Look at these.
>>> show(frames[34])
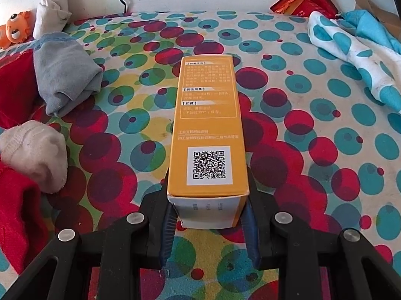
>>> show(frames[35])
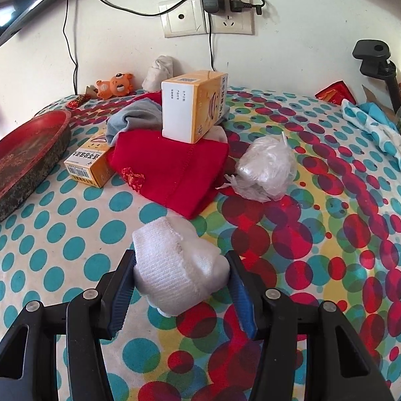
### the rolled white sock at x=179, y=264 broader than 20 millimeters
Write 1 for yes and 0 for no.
1

